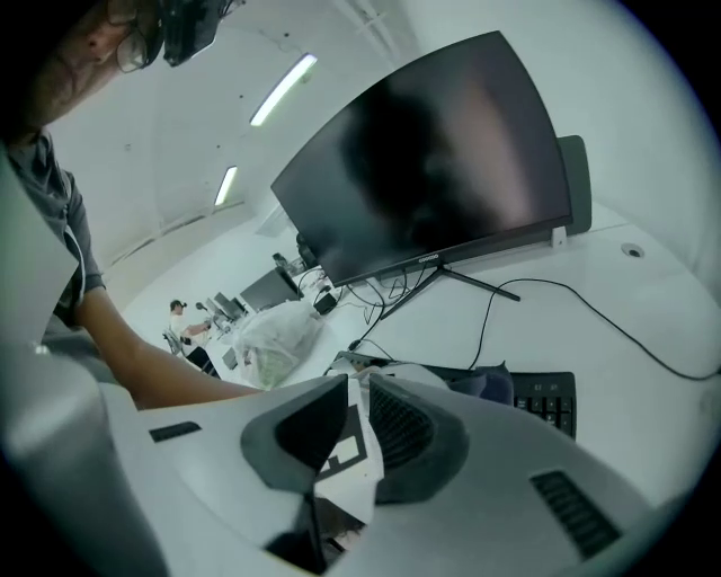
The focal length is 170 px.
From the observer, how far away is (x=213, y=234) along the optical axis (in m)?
3.551

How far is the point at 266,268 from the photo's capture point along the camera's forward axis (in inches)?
175.04

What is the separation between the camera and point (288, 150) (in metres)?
2.819

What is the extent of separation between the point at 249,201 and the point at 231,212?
2.012ft

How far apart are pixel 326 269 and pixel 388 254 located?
0.685 ft

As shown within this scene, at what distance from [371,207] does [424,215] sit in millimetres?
112

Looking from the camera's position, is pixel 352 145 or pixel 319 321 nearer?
pixel 352 145

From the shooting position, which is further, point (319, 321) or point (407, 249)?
point (319, 321)

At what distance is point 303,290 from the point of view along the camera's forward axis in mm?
1186

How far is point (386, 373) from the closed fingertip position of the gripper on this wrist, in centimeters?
7.7

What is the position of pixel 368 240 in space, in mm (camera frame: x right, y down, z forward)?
(23, -123, 394)

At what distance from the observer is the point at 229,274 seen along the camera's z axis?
12.239 feet

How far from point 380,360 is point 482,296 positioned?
10.28 inches

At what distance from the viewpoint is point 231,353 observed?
90.7 cm

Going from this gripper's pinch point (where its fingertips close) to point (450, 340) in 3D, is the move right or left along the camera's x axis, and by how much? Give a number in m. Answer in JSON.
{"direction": "right", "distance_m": 0.181}

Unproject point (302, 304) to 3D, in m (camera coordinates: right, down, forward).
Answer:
(-0.203, 0.044, 0.590)

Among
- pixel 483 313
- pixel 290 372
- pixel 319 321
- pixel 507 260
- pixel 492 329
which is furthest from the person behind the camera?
pixel 319 321

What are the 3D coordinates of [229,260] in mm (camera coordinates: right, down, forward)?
(-3379, -825, 3774)

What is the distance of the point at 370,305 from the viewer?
1.824 ft

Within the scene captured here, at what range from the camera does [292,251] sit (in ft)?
16.494

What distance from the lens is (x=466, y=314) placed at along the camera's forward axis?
319 mm

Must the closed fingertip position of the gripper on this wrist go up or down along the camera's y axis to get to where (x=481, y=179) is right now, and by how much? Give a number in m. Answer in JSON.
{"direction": "up", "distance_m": 0.248}

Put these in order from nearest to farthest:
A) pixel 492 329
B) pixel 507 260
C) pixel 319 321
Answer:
1. pixel 492 329
2. pixel 507 260
3. pixel 319 321

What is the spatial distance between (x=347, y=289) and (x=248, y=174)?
15.333ft

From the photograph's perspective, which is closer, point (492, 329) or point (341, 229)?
point (492, 329)

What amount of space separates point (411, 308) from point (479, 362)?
0.720 feet

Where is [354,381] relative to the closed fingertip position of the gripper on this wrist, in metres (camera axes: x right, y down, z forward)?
(0.003, 0.019, 0.022)
